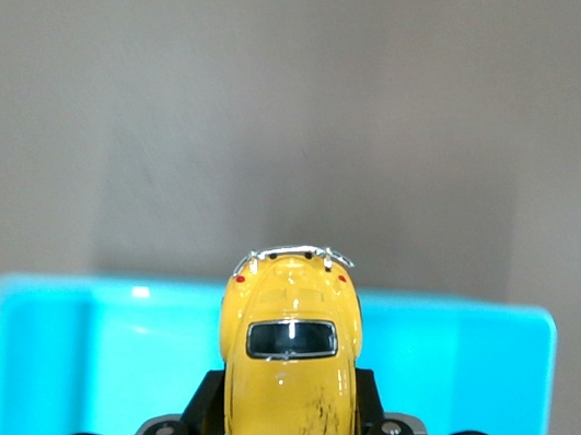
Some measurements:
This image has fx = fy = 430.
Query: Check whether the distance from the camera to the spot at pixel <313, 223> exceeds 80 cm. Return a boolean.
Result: false
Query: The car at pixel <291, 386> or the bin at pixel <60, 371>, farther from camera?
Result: the bin
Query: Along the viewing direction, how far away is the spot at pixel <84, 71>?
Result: 31.4 cm
